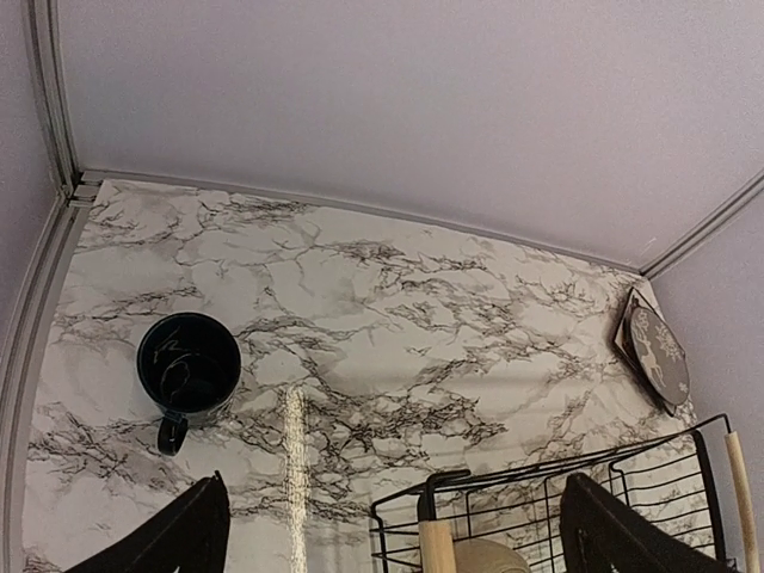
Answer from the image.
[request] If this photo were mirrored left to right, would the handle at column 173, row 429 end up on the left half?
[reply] no
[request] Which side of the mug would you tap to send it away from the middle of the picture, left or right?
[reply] right
